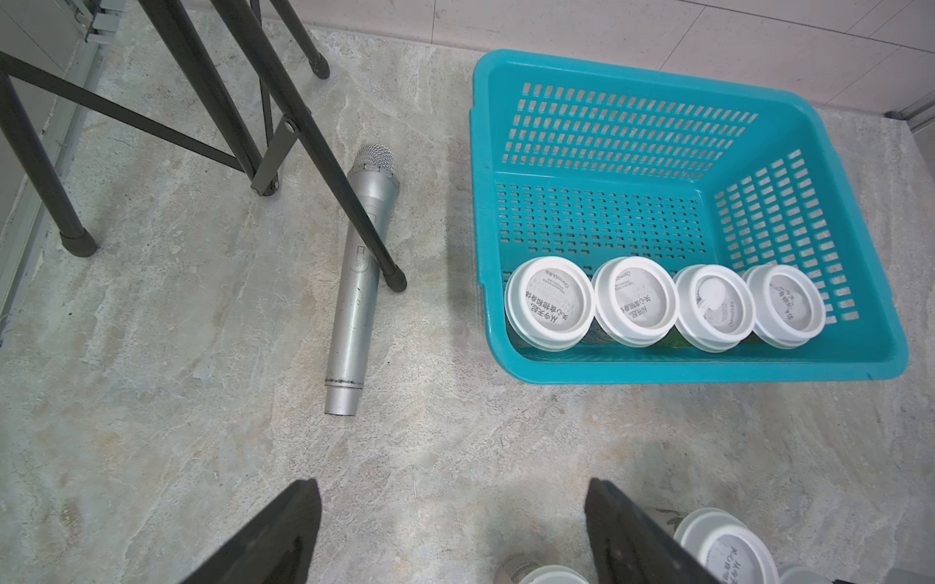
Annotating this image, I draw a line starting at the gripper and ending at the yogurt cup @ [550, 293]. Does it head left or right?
Right.
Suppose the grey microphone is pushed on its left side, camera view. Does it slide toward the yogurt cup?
Yes.
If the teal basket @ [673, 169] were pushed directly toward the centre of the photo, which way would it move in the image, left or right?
Left.
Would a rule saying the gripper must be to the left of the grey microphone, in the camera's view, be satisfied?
No.
